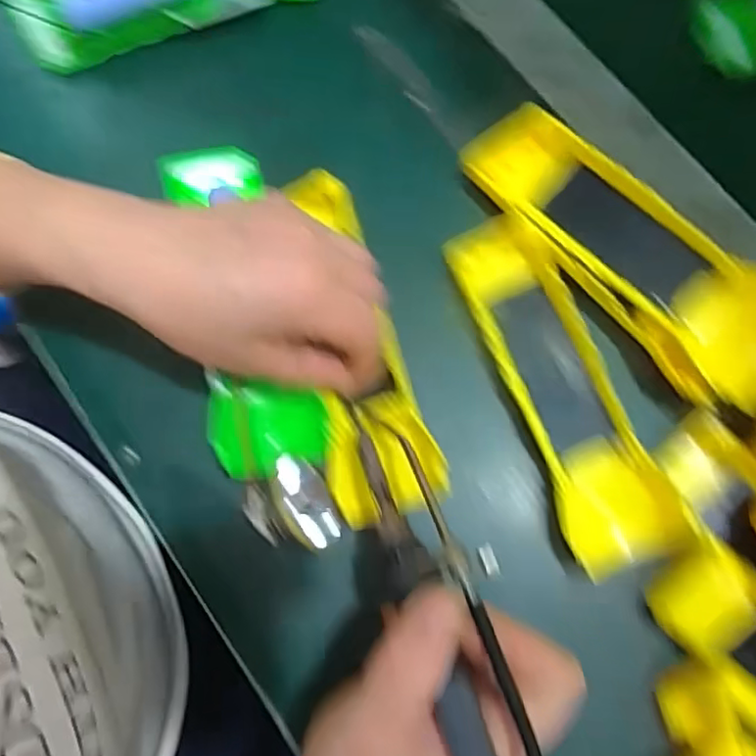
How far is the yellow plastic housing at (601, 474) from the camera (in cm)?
29.3
